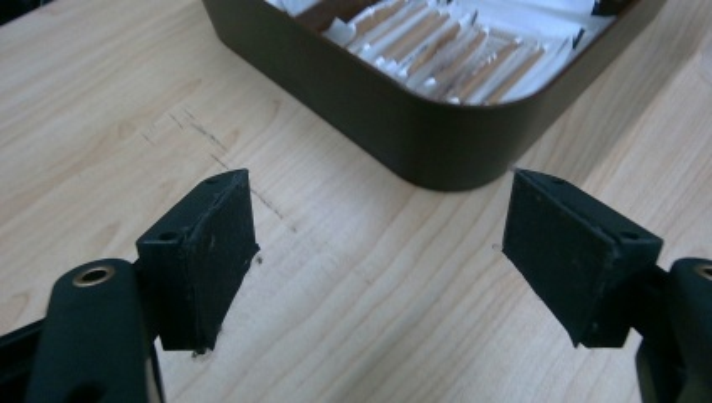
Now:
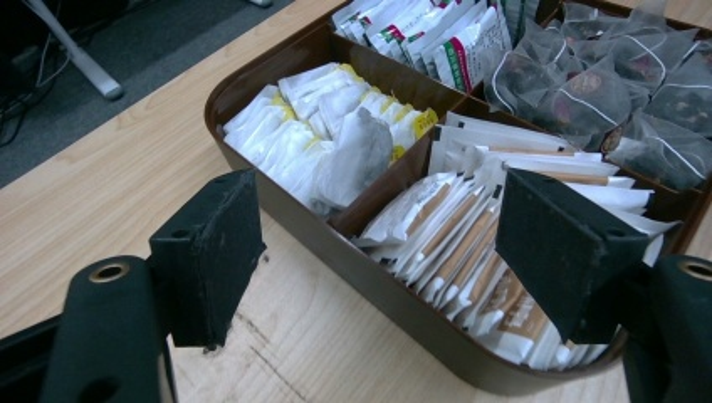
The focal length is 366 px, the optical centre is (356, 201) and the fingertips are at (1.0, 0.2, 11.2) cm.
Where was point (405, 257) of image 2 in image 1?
[356, 47]
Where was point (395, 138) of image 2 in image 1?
out of view
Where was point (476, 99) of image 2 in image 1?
out of view
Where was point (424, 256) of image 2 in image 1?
[370, 46]
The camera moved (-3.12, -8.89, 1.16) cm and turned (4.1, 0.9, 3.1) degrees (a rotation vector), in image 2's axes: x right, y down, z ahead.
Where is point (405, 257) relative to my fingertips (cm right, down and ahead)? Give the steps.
Match in image 1: (356, 47)
Lens distortion: small
With the camera's turn undone = (356, 47) rotated by (-4.1, -0.9, -3.1) degrees = (343, 77)
Shift in y = 77 - 257 = -180 px
Pixels from centre = 77 - 201 = -124 px
Depth = (focal length · move down - pixels from centre · move ahead) / shift = (366 · (-8.89) - (-124) · 1.16) / (-180) = (-3253.74 - (-143.84)) / (-180) = -3109.9 / (-180) = 17.3 cm
Right of the camera = (x - centre x) · depth / focal length = (405 - 356) · 17.3 / 366 = 2.3 cm
Down from the camera = (y - centre y) · depth / focal length = (257 - 201) · 17.3 / 366 = 2.6 cm
Offset = (right, down, depth) - fingertips = (2.3, 2.6, 17.3) - (1.0, 0.2, 11.2) = (1.3, 2.4, 6.1) cm
Is that point where the fingertips would close? no
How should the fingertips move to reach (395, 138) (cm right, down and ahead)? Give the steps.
Match in image 1: out of view, so can't triangulate
Depth by eye ≈ 23.6 cm
Right of the camera = (x - centre x) · depth / focal length = (395 - 356) · 23.6 / 366 = 2.5 cm
Down from the camera = (y - centre y) · depth / focal length = (138 - 201) · 23.6 / 366 = -4.1 cm
Offset = (right, down, depth) - fingertips = (2.5, -4.1, 23.6) - (1.0, 0.2, 11.2) = (1.5, -4.3, 12.4) cm
Is that point where the fingertips would close? no
